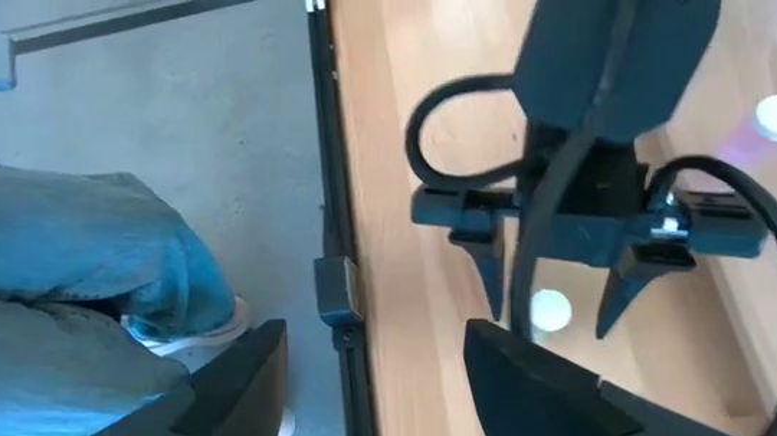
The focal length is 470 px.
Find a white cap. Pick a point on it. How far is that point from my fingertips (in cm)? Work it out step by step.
Where the fingertips would meet: at (384, 341), depth ~ 10.9 cm
White cap: at (550, 307), depth ~ 30.8 cm
Forward = object depth - fingertip depth = 30.8 - 10.9 = 19.9 cm
Right of the fingertips ~ 12.8 cm
Down from the fingertips ~ 1.2 cm
Total distance = sqrt(forward**2 + right**2 + down**2) = sqrt(19.9**2 + 12.8**2 + 1.2**2) = 23.7 cm
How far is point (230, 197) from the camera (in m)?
1.338
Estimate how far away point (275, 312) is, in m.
1.209
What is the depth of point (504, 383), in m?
0.090
